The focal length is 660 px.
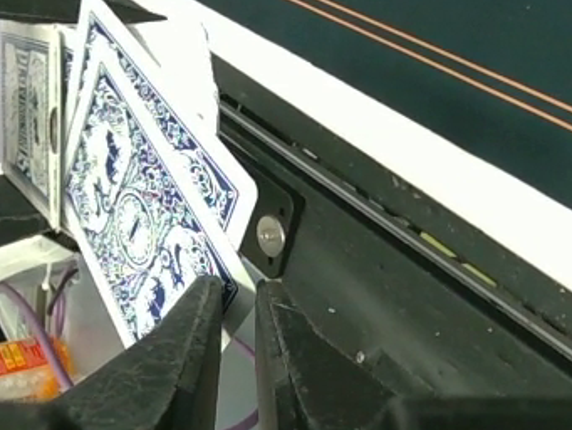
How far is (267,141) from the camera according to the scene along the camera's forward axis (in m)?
0.47

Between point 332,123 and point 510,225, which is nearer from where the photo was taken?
point 510,225

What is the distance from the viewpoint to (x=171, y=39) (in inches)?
6.05

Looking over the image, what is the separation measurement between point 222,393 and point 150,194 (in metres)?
0.44

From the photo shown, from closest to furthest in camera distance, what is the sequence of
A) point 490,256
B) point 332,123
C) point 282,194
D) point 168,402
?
point 168,402 < point 490,256 < point 332,123 < point 282,194

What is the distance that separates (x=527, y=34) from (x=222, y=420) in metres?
0.41

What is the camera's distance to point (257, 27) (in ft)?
1.50

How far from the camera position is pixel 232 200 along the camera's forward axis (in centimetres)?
13.9

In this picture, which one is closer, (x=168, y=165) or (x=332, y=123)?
(x=168, y=165)

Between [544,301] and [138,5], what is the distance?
437mm

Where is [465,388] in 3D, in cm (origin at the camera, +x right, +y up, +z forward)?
(9.6, -9.4, 36.2)

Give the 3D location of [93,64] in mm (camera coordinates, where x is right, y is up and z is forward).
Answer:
(-52, 41, 176)

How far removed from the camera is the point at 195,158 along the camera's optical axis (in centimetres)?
14.5

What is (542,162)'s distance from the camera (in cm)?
30.8

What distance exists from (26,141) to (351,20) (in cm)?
22.0

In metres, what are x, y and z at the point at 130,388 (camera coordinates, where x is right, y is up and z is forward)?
(-0.020, -0.022, 0.083)

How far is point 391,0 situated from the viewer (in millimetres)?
362

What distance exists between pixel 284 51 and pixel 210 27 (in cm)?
9.1

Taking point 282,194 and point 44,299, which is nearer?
point 282,194

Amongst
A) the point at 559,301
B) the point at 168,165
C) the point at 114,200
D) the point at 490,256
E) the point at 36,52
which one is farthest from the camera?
the point at 490,256

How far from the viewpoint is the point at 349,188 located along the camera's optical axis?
0.42m

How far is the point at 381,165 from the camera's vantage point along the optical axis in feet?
1.29

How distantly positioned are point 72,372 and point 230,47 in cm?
53.7
